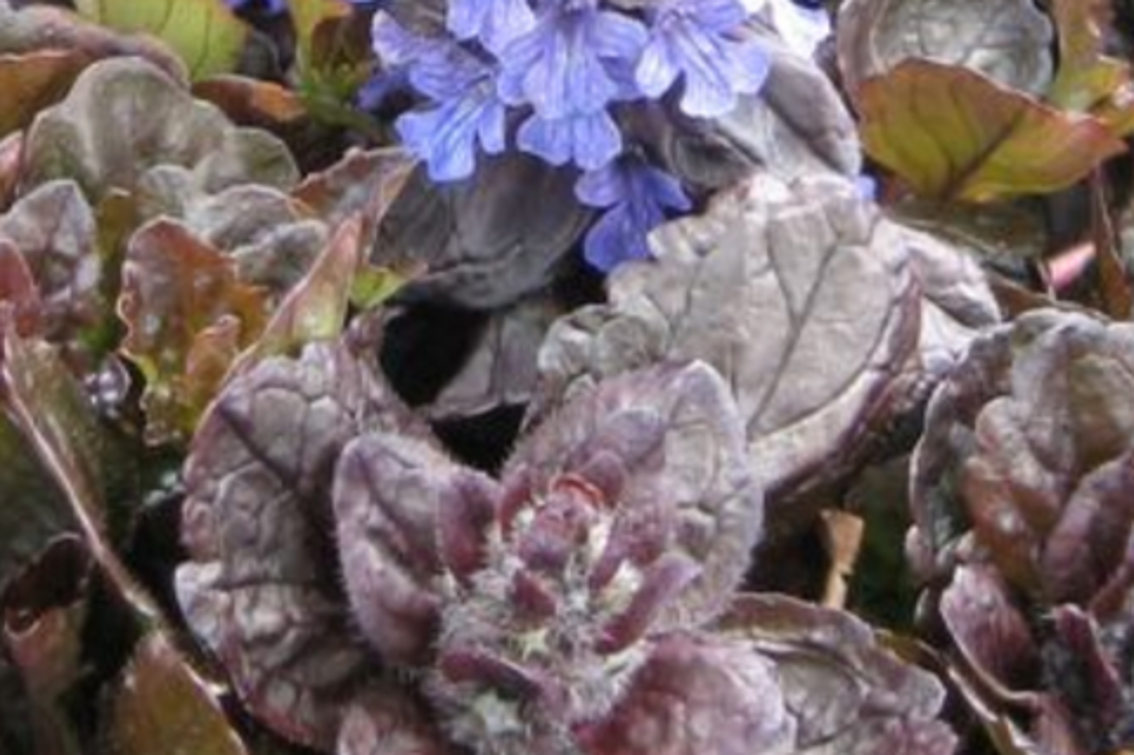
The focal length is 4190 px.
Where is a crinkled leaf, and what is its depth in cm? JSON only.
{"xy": [280, 536], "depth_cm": 42.8}
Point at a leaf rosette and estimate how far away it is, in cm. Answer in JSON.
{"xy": [536, 630], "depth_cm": 42.3}
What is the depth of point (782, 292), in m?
0.456
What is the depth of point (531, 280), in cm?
48.4
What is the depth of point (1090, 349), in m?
0.451
